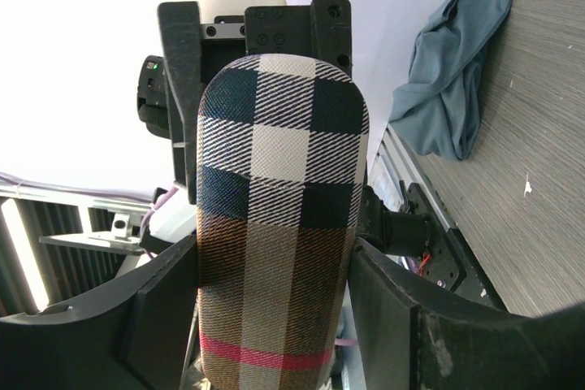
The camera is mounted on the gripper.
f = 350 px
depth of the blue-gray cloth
Roughly 423 mm from the viewpoint.
